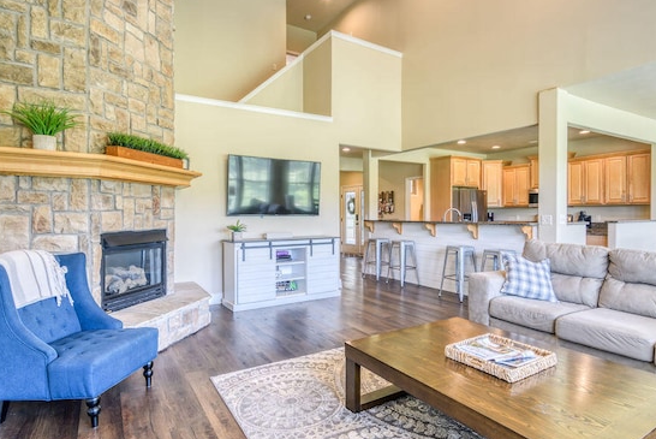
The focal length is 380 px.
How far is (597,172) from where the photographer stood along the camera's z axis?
272 inches

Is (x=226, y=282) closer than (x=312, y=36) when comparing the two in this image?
Yes

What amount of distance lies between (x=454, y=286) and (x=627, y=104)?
3390 millimetres

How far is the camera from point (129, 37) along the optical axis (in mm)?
3737

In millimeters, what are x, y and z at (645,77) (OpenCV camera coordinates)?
(3506, -1560, 4171)

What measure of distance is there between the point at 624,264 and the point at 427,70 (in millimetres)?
4600

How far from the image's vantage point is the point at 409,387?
6.11 ft

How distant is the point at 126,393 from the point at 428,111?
587 centimetres

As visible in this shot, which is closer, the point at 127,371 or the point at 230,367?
the point at 127,371

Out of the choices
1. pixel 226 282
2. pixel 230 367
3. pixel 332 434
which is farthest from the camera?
pixel 226 282

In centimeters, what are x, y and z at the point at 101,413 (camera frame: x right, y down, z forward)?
(-143, 122, 237)

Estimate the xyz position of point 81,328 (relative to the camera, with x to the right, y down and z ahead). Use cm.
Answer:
(-185, 82, 284)

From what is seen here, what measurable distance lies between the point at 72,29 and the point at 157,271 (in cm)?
237

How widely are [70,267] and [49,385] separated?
3.30 ft

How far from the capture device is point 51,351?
2214 mm

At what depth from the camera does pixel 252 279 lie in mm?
4902

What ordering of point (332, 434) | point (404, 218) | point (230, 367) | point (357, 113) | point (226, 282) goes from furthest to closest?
point (404, 218), point (357, 113), point (226, 282), point (230, 367), point (332, 434)

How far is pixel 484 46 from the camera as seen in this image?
556cm

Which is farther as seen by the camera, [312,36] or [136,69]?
[312,36]

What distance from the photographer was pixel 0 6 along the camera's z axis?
295cm

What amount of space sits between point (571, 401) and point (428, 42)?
6275 millimetres

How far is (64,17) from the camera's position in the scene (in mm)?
3192

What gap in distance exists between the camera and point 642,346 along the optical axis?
2388 mm
